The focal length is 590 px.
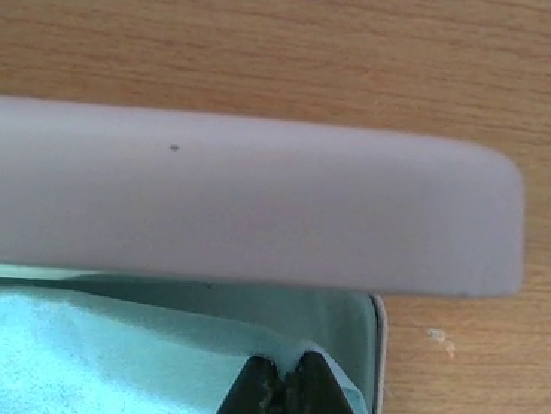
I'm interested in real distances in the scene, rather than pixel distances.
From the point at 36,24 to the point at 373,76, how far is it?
77mm

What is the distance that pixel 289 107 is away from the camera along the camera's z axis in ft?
0.436

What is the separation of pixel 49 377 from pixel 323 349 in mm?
58

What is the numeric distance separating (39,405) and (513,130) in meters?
0.122

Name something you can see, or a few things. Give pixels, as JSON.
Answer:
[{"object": "pink case", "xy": [158, 197]}]

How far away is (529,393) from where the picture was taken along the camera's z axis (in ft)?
0.455

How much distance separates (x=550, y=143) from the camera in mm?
136

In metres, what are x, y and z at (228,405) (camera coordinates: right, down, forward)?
(-0.006, 0.025, 0.075)

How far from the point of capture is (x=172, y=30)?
0.130 m

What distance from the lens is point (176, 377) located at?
124mm

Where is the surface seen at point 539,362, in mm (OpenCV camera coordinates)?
(62, 37, 138)

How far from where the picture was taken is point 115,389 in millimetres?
124

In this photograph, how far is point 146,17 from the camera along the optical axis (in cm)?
13.0

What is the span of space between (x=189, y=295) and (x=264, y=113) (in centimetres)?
4.4

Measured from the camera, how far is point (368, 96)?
0.133 meters
